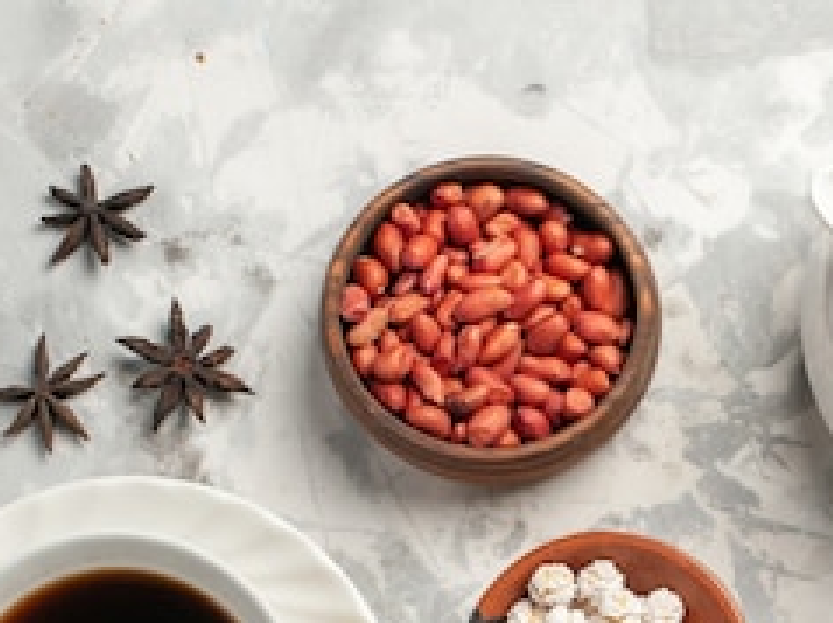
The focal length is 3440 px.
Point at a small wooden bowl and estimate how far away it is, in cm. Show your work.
Pixel: (533, 449)
Opposite edges: (365, 428), (631, 232)
Size in the image = sqrt((631 - 365)^2 + (428 - 232)^2) = 330 px
Real size ≈ 8.8 cm
Distance from the camera = focal length * real size / size in the image = 3440 * 8.8 / 330 = 91.7 cm
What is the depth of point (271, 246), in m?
0.954
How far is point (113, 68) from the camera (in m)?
0.955
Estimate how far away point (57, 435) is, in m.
0.948
